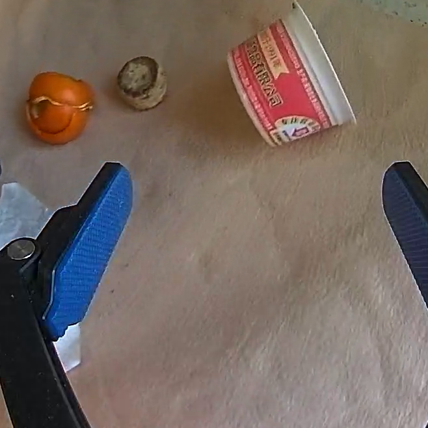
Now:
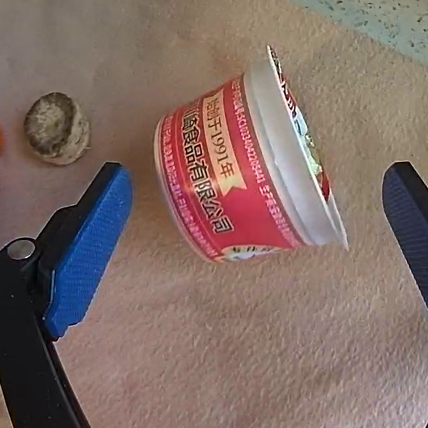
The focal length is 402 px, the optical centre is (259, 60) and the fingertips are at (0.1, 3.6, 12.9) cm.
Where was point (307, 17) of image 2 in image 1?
out of view
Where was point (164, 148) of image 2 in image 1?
[236, 61]
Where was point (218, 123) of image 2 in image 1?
[269, 40]
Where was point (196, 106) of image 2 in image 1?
[253, 37]
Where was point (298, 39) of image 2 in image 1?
[313, 8]
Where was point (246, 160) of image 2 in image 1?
[290, 60]
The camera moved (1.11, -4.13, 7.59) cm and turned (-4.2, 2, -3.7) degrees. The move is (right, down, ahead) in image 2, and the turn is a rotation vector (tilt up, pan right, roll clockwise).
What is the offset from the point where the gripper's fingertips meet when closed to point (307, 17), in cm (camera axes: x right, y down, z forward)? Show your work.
Match in image 1: out of view, so can't triangulate
Depth ≈ 18.6 cm
Right of the camera = (x - centre x) * depth / focal length = (307 - 259) * 18.6 / 402 = 2.2 cm
Down from the camera = (y - centre y) * depth / focal length = (17 - 60) * 18.6 / 402 = -2.0 cm
Offset = (right, down, depth) - fingertips = (2.2, -2.0, 18.6) - (0.1, 3.6, 12.9) = (2.1, -5.6, 5.7) cm
Is that point where the fingertips would close? no
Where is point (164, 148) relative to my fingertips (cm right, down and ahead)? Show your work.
Match in image 1: (236, 61)
Lens distortion: small
Without the rotation = (236, 61) rotated by (4.2, -2, 3.7) degrees = (223, 30)
Shift in y = 30 - 148 = -118 px
Pixels from centre = 30 - 60 = -30 px
Depth = (focal length * move down - pixels from centre * move ahead) / shift = (402 * (-4.13) - (-30) * 7.59) / (-118) = (-1660.26 - (-227.7)) / (-118) = -1432.56 / (-118) = 12.1 cm
Right of the camera = (x - centre x) * depth / focal length = (164 - 259) * 12.1 / 402 = -2.9 cm
Down from the camera = (y - centre y) * depth / focal length = (148 - 60) * 12.1 / 402 = 2.6 cm
Offset = (right, down, depth) - fingertips = (-2.9, 2.6, 12.1) - (0.1, 3.6, 12.9) = (-3.0, -1.0, -0.8) cm
Is that point where the fingertips would close? maybe
